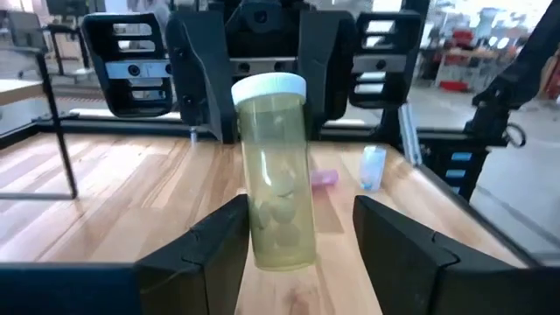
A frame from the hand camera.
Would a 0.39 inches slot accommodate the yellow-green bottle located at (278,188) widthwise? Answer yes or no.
no
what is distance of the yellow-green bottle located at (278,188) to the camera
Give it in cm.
Approximately 9.5 centimeters.
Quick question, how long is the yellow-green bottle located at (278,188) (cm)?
I'd say 6.6 centimeters.
